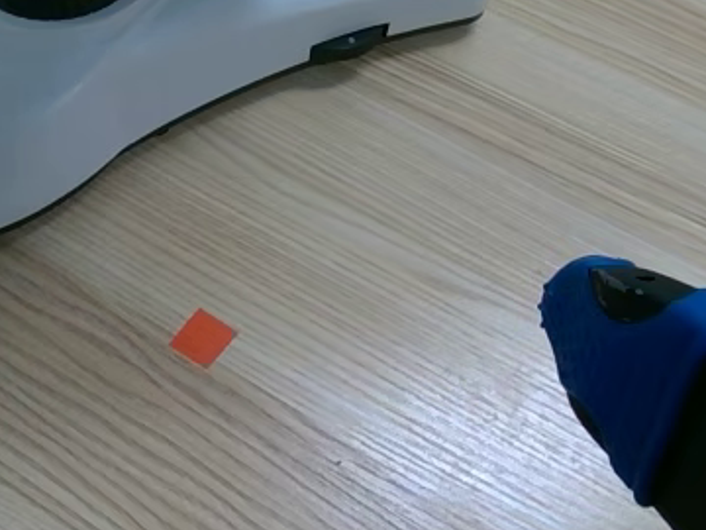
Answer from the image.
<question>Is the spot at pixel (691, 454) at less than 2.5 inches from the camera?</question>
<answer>No</answer>
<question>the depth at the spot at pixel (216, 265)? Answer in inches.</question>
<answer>About 12.5 inches</answer>
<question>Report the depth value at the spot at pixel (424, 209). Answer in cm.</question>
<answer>About 34.6 centimetres</answer>
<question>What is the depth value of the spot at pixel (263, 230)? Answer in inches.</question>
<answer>About 12.9 inches</answer>
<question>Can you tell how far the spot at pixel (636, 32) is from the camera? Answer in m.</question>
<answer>About 0.426 metres</answer>
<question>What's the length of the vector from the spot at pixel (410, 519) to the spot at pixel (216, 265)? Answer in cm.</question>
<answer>About 12.6 centimetres</answer>
